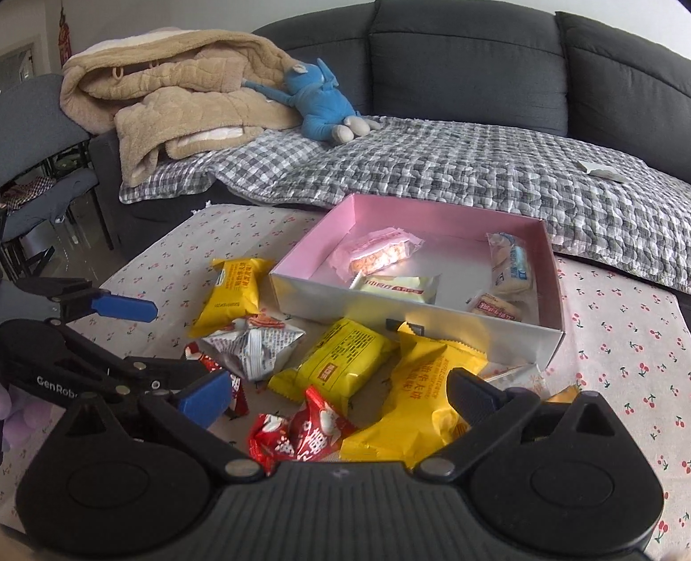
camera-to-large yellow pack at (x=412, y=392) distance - 7 inches
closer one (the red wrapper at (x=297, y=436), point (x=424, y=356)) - the red wrapper at (x=297, y=436)
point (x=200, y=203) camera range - 25 inches
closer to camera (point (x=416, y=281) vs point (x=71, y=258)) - point (x=416, y=281)
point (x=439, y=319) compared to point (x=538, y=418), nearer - point (x=538, y=418)
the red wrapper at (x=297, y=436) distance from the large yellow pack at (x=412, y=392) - 3 inches
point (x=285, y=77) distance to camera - 31 inches
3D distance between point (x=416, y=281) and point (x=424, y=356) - 4 inches
